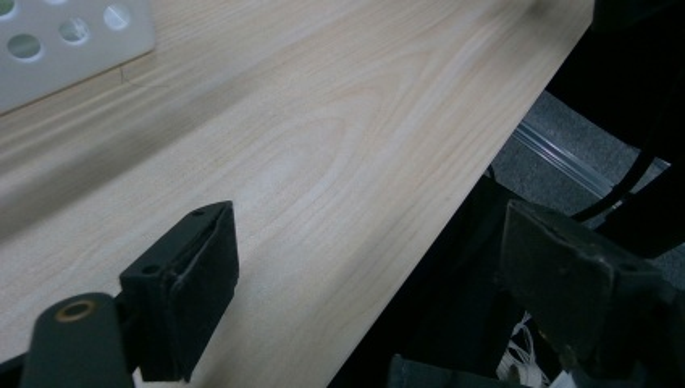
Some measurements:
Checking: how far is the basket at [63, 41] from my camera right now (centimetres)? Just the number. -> 11.7
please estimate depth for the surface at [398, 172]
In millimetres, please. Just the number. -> 151
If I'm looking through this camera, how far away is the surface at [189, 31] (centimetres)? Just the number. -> 16.1
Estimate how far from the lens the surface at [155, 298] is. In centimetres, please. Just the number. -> 6.0
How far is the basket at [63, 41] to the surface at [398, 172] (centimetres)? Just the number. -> 13.0
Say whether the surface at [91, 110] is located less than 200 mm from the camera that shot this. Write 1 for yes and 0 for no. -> 1
